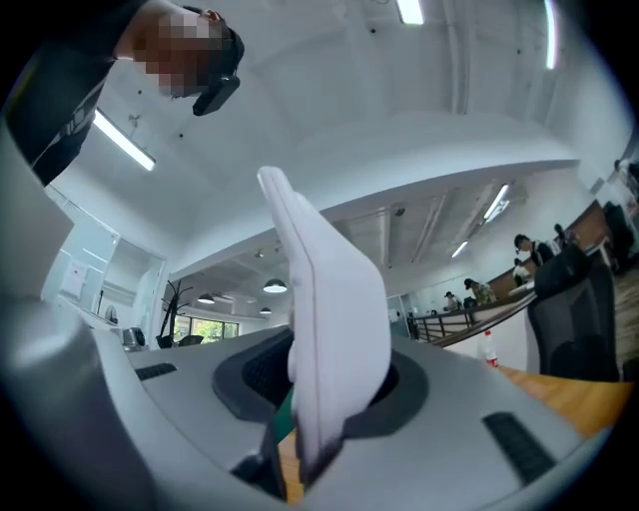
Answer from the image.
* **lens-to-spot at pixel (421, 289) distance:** 15.4 feet
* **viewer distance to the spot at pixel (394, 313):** 16.5 feet
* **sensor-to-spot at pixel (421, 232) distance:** 12.8 feet
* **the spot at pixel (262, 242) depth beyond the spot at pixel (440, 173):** 1.7 feet
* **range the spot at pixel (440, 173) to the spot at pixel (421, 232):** 11.4 feet
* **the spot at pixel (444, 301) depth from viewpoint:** 13.6 feet
